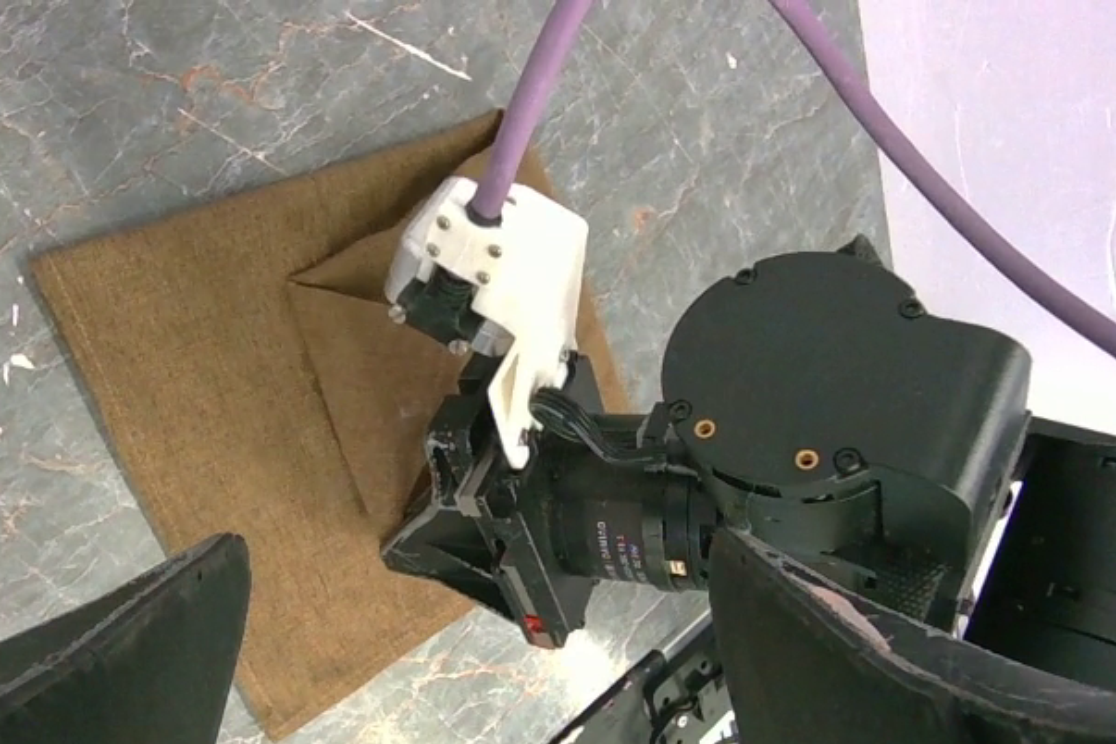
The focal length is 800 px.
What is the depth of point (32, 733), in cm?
7.7
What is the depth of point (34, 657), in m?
0.087
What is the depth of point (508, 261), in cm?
20.8
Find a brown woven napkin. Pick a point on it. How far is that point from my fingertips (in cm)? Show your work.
Where the fingertips would meet: at (474, 547), depth ≈ 14.9 cm
Brown woven napkin: at (267, 393), depth ≈ 35.6 cm
Ahead = object depth - fingertip depth = 35.6 - 14.9 = 20.7 cm
Right of the fingertips ≈ -9.5 cm
Down from the fingertips ≈ -4.2 cm
Straight-line distance = √(ahead² + right² + down²) = √(20.7² + (-9.5)² + (-4.2)²) = 23.2 cm
